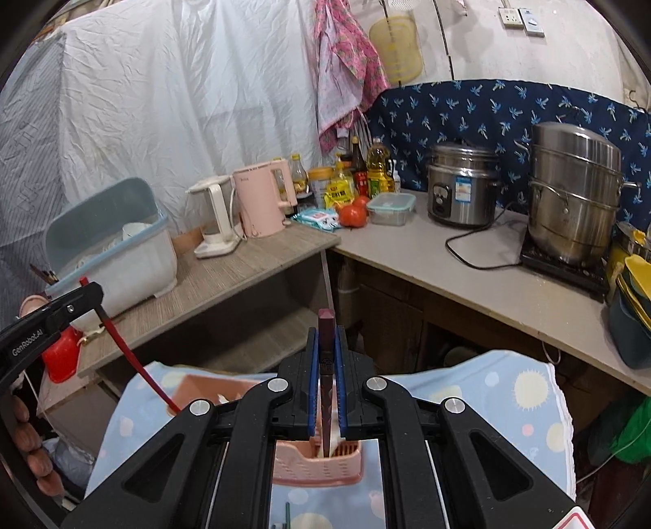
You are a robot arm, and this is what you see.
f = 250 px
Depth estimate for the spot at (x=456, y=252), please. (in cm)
It's roughly 60.5 centimetres from the lens.
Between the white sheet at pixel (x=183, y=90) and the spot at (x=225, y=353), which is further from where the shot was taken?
The spot at (x=225, y=353) is the more distant one.
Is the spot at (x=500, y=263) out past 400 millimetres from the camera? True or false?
True.
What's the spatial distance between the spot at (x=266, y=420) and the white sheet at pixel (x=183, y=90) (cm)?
Just about 92.6 centimetres.
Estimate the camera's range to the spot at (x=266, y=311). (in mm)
Approximately 1011 millimetres.
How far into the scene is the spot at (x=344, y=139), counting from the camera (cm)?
It's roughly 107.0 centimetres from the lens.
